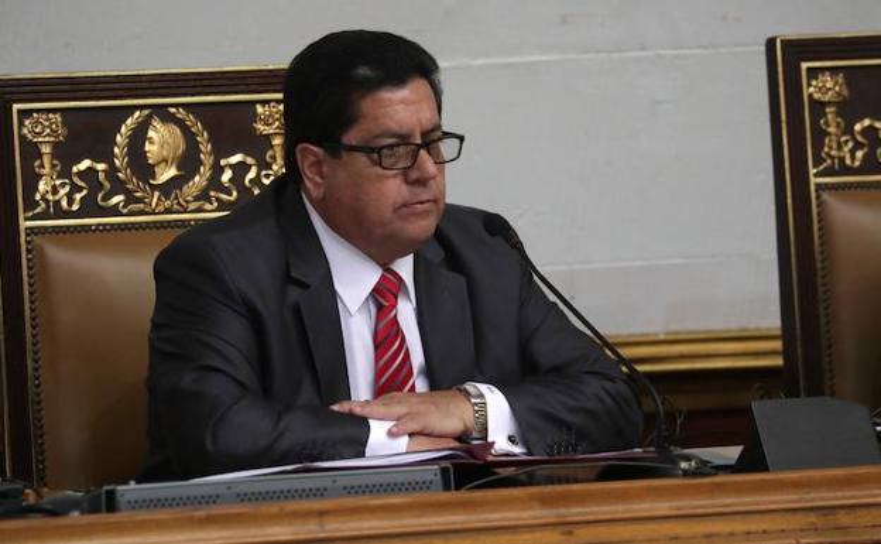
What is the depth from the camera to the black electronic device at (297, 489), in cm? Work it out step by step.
Edge pixels: (100, 498), (452, 475)
Physical size across the view ≈ 33.0 cm
Size in the image = √((452 - 100)² + (498 - 475)²) = 353 px
Focal length ≈ 5770 px
Distance from the camera = focal length · physical size / size in the image = 5770 · 33.0 / 353 = 539.4 cm
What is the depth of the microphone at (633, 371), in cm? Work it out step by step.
Edge pixels: (487, 213), (673, 457)
Physical size across the view ≈ 30.7 cm
Size in the image = √((673 - 487)² + (457 - 213)²) = 307 px
Distance from the camera = focal length · physical size / size in the image = 5770 · 30.7 / 307 = 577.0 cm
